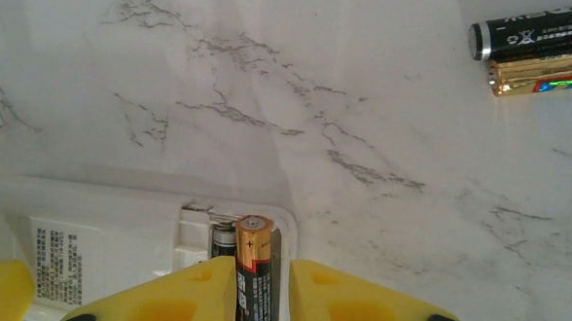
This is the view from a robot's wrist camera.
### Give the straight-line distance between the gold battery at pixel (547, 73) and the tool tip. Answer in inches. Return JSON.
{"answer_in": 3.4}

